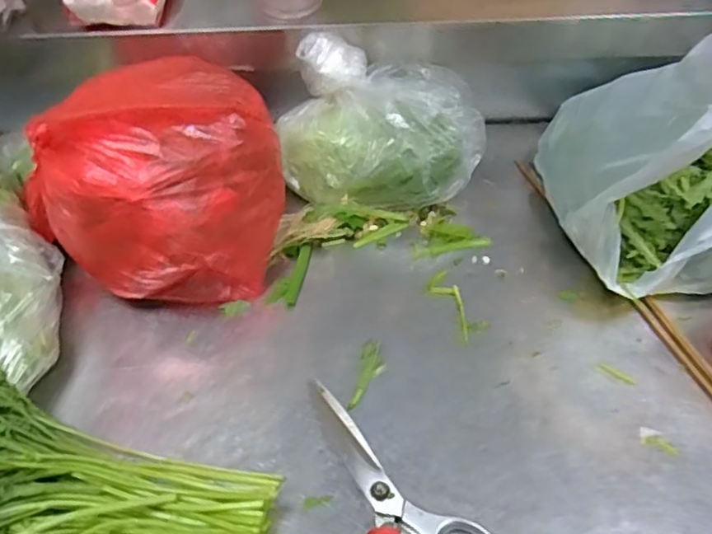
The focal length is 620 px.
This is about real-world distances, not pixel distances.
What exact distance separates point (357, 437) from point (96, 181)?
0.850 ft

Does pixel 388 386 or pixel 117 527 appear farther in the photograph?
pixel 388 386

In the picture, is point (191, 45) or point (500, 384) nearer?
point (500, 384)

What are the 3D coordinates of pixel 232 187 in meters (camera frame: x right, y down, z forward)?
(-0.096, -0.062, 0.485)

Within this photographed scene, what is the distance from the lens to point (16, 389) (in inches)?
16.77

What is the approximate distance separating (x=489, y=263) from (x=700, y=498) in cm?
23.7

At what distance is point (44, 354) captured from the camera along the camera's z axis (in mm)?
461

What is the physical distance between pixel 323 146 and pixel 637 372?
321mm

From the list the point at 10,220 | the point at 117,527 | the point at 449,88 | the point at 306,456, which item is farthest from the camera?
the point at 449,88

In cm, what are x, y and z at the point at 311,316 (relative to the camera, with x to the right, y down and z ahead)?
(-3.7, 4.1, 51.7)

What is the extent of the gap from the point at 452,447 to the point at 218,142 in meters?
0.287

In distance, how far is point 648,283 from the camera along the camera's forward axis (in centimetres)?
47.5

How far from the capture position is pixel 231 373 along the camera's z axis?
1.585 ft

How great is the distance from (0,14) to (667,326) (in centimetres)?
64.5

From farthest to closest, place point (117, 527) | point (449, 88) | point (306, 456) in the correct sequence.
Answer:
point (449, 88) → point (306, 456) → point (117, 527)

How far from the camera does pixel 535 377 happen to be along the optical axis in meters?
0.472

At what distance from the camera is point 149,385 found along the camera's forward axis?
0.476 meters

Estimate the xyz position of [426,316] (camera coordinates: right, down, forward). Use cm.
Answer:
(5.8, 4.1, 51.1)

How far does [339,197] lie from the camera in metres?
0.567

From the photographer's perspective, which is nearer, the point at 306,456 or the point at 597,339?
the point at 306,456

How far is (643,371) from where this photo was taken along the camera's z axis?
1.548ft

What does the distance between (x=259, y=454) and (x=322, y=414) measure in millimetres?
53

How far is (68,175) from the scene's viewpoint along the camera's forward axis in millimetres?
444
